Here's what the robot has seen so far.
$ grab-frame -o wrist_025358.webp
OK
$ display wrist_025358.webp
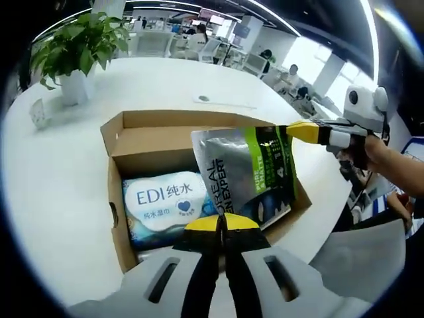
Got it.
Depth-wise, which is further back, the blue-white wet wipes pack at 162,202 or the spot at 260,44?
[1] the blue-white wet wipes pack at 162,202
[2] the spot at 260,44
2
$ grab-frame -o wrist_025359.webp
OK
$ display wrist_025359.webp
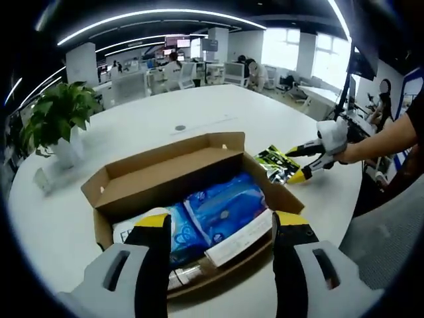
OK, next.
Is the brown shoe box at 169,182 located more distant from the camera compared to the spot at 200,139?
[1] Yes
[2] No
2
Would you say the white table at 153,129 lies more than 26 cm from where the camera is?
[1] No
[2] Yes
2
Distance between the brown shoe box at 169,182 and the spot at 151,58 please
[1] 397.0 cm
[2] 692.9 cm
2
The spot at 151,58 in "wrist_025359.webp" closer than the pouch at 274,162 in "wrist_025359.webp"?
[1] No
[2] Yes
1
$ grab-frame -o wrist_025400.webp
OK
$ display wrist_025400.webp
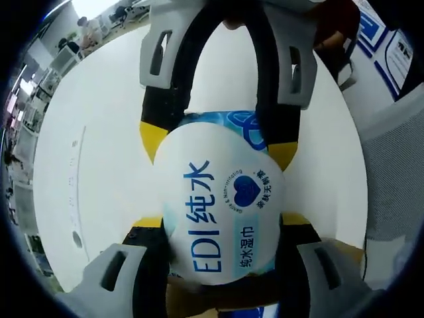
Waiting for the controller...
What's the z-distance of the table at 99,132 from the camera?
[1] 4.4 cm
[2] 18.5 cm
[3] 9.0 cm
2
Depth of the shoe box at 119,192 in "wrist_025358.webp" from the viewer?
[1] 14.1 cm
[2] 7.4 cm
1
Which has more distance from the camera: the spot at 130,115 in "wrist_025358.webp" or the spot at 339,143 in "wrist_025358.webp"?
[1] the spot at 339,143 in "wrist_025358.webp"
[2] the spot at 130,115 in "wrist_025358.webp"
2
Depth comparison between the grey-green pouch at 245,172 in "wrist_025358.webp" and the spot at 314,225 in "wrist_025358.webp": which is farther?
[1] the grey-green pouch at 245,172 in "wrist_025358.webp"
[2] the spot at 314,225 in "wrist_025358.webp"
2
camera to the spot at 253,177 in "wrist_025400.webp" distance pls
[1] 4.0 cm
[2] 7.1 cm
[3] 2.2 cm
2
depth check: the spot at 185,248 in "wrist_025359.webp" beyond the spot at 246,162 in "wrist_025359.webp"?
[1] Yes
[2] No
2
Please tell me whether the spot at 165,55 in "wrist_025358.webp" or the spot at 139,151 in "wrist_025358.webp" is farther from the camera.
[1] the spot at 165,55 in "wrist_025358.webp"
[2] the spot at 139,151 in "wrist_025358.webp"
1
